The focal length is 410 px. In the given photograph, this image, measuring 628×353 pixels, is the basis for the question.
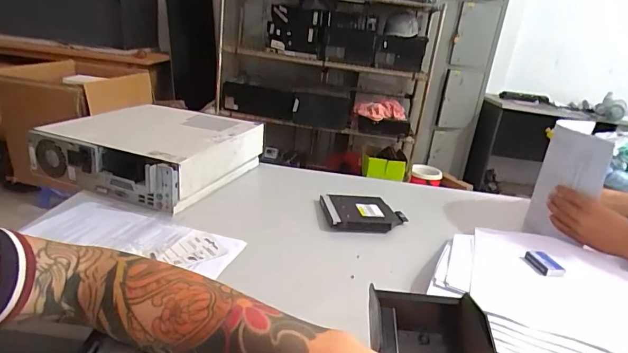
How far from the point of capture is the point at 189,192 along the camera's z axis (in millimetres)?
771

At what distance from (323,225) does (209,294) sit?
460 mm

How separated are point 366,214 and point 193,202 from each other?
0.332 metres

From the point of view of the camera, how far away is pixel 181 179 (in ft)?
2.443

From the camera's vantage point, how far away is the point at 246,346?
27.5cm

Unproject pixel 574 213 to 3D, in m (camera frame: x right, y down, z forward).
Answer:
(0.487, 0.070, 0.770)

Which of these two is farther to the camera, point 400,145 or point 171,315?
point 400,145

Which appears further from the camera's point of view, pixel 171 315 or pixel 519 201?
pixel 519 201

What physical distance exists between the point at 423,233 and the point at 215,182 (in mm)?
429

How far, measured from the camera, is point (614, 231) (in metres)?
0.702

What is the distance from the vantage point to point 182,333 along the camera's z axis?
11.41 inches

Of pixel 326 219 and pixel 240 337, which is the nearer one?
pixel 240 337

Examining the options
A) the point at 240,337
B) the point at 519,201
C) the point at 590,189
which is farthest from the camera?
the point at 519,201

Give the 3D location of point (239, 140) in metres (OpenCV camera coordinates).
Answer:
(-0.166, -0.080, 0.922)

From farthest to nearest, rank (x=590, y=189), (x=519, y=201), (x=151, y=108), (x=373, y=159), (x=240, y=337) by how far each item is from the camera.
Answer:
(x=373, y=159), (x=151, y=108), (x=519, y=201), (x=590, y=189), (x=240, y=337)

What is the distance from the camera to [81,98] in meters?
2.466

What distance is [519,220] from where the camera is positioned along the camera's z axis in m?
0.952

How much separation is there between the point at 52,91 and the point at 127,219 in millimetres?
2138

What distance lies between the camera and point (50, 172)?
2.840 ft

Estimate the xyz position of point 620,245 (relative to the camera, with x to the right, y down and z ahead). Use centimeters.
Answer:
(52.0, 11.8, 70.0)

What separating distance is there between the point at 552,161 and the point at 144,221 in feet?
2.589

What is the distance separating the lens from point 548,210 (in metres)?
0.820

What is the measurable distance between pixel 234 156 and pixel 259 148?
0.379 feet
